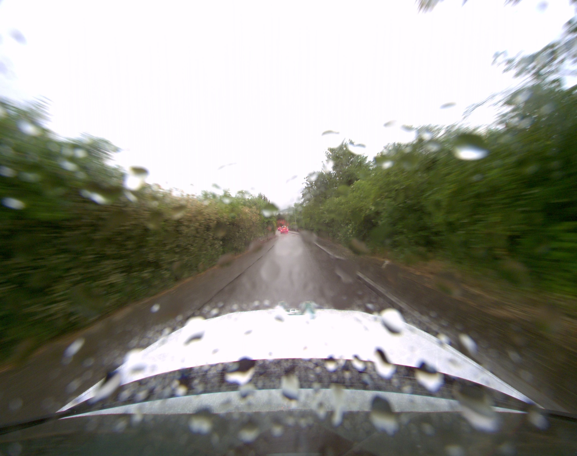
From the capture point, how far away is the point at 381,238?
8.79m

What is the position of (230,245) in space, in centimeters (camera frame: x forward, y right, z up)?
(1162, -333, -99)

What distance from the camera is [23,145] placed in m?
2.34

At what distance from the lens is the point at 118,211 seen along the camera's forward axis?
351 centimetres

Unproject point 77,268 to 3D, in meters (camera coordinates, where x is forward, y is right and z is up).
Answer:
(3.28, -3.27, -0.63)

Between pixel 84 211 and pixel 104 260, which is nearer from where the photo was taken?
pixel 84 211

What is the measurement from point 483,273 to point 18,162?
678 centimetres

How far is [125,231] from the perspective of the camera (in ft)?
12.5

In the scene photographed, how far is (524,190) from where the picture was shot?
3.10 metres

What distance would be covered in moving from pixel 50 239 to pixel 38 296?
797 mm

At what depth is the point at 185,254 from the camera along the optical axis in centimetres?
685

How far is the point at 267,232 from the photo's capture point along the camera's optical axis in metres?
26.7

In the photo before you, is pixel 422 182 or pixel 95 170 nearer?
pixel 95 170

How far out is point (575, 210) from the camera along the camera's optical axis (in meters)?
3.24

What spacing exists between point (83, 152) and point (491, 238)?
6264 millimetres

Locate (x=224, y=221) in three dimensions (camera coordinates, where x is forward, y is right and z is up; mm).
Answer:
(8985, -2838, 202)

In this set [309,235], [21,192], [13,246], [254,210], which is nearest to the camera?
[21,192]

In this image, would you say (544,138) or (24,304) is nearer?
(24,304)

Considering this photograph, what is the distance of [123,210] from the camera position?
368 centimetres

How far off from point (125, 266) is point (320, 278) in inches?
192

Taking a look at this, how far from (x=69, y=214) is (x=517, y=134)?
5753 mm

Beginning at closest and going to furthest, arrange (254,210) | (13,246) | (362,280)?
(13,246), (362,280), (254,210)

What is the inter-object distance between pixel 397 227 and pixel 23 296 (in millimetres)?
7617
